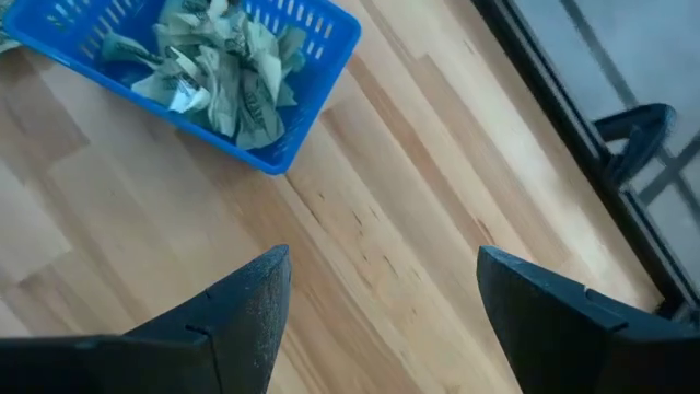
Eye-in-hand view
**I'd like to know the vertical offset, gripper frame, from my fingers' line to the blue basket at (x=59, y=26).
[A] up: 7.6 centimeters
[B] down: 7.6 centimeters**
A

**remaining fingertip advance to the blue basket?
[A] 20.2 centimeters
[B] 6.8 centimeters
[C] 4.0 centimeters
[D] 11.7 centimeters**
D

**To get my fingers lined up with the blue basket, which way and how far do I move sideways?
[A] left: 17.4 centimeters
[B] right: 17.4 centimeters**
A

